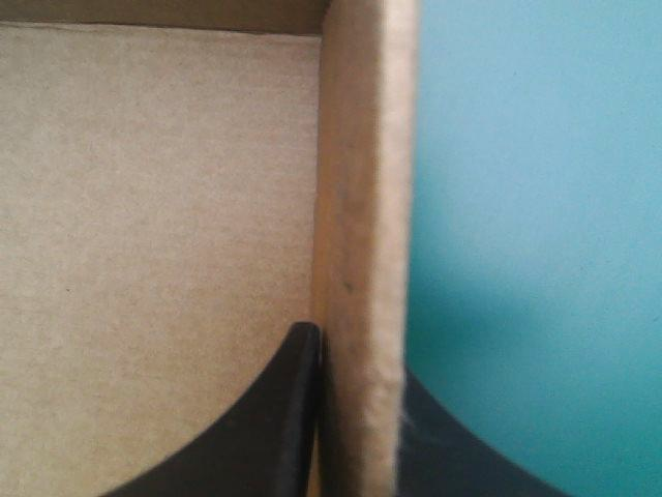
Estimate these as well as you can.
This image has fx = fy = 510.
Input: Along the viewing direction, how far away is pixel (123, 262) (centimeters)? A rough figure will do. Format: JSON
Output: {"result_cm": 15}
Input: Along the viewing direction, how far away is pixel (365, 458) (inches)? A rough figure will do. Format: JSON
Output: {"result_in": 3}
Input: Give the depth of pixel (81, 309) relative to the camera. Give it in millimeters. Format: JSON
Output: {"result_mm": 157}
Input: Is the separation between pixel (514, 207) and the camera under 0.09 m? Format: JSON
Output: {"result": false}
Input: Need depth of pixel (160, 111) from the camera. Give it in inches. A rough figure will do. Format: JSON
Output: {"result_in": 6}
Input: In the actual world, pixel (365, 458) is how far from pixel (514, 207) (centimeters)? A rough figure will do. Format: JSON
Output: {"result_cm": 11}
